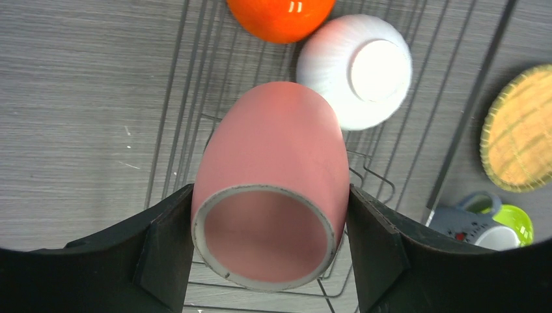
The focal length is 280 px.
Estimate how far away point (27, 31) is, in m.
0.26
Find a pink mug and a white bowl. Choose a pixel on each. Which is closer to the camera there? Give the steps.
Pink mug: pixel (271, 188), depth ≈ 9.9 cm
White bowl: pixel (355, 60), depth ≈ 24.0 cm
Compare the depths: 9.9 < 24.0
Answer: pink mug
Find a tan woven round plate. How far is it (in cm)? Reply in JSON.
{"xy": [516, 135], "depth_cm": 39.9}
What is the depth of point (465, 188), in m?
0.41
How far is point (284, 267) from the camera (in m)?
0.12
